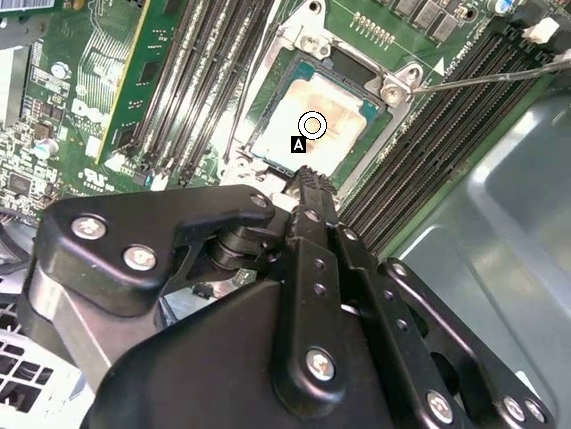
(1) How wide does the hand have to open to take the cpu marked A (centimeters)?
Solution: 5.1 centimeters
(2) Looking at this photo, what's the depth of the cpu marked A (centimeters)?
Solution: 17.6 centimeters
